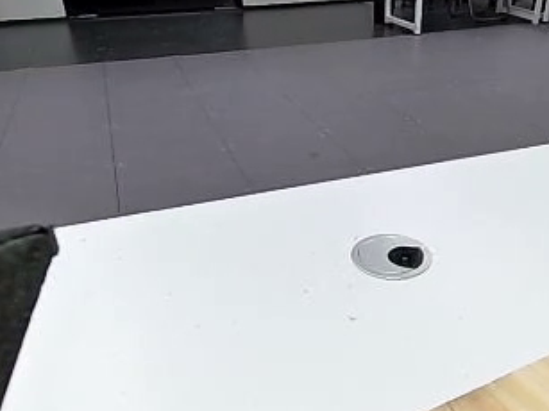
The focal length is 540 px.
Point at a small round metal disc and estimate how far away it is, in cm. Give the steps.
Pixel: (371, 251)
Edge pixels: (351, 257), (431, 257)
Span in the image = 431 - 351 = 80 px
Real span: about 6.2 cm
Depth = focal length * real span / span in the image = 540 * 6.2 / 80 = 41.9 cm
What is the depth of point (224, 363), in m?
0.312
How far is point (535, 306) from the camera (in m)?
0.363
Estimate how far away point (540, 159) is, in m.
0.583
